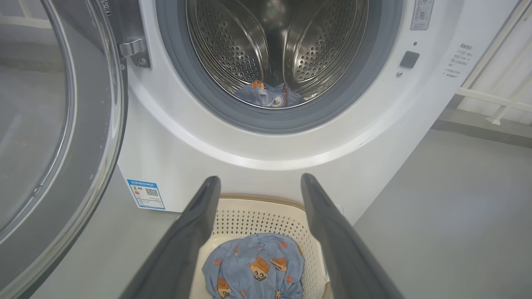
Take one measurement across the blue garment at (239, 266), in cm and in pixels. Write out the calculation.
Actual size: about 21.0 cm
Endpoints: (203, 266), (303, 266)
Size in pixels = 303 - 203 = 100 px
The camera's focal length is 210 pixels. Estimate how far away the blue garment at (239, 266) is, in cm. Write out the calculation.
Depth = focal length * actual size / size in pixels = 210 * 21.0 / 100 = 44.1 cm
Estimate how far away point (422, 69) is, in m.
0.288
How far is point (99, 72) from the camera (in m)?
0.216
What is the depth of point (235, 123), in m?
0.360
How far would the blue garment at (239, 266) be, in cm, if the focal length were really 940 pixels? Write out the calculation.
Depth = focal length * actual size / size in pixels = 940 * 21.0 / 100 = 197.4 cm
